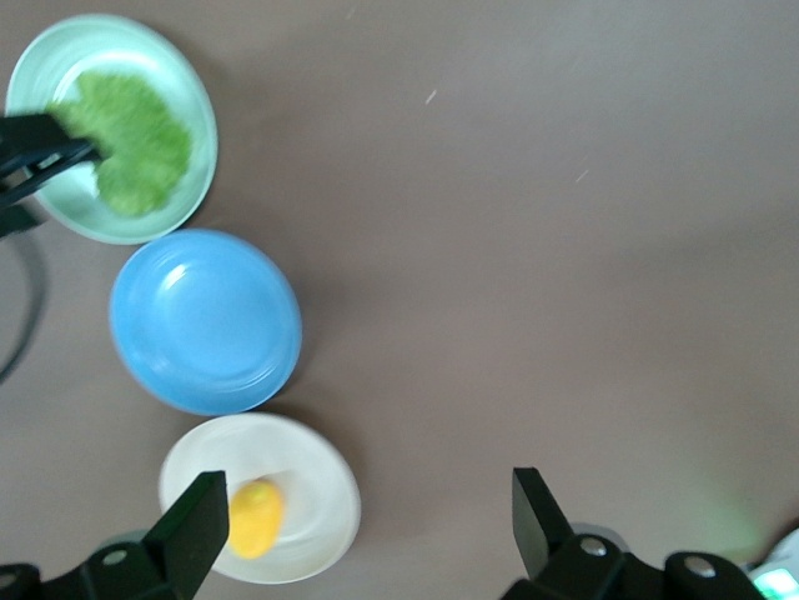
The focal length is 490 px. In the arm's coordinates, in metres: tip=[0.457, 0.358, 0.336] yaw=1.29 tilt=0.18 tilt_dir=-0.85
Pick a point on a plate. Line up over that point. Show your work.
Plate: at (204, 313)
Where the gripper would land: (420, 274)
Gap right in the image ≈ -0.225 m
Gap up in the image ≈ -0.040 m
Image right, in the arm's axes = (cos(yaw), sin(yaw)) = (cos(1.29), sin(1.29)) = (0.277, 0.961)
Image up, in the arm's axes = (-sin(yaw), cos(yaw)) = (-0.961, 0.277)
Move = gap right · image right + gap up · image up = -0.225 · (0.277, 0.961) + (-0.040) · (-0.961, 0.277) = (-0.024, -0.227) m
Goal = tip + move = (0.457, 0.358) + (-0.024, -0.227) = (0.433, 0.131) m
Distance to move = √((-0.024)² + (-0.227)²) = 0.228 m
Lined up to begin with (within 0.02 m)? 0.228 ≥ 0.02, so no
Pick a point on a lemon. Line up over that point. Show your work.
Lemon: at (256, 505)
Where the gripper would land: (420, 274)
Gap right in the image ≈ -0.173 m
Gap up in the image ≈ -0.245 m
Image right, in the arm's axes = (cos(yaw), sin(yaw)) = (cos(1.29), sin(1.29)) = (0.277, 0.961)
Image up, in the arm's axes = (-sin(yaw), cos(yaw)) = (-0.961, 0.277)
Move = gap right · image right + gap up · image up = -0.173 · (0.277, 0.961) + (-0.245) · (-0.961, 0.277) = (0.188, -0.234) m
Goal = tip + move = (0.457, 0.358) + (0.188, -0.234) = (0.645, 0.124) m
Distance to move = √(0.188² + (-0.234)²) = 0.300 m
Lined up to begin with (within 0.02 m)? 0.300 ≥ 0.02, so no
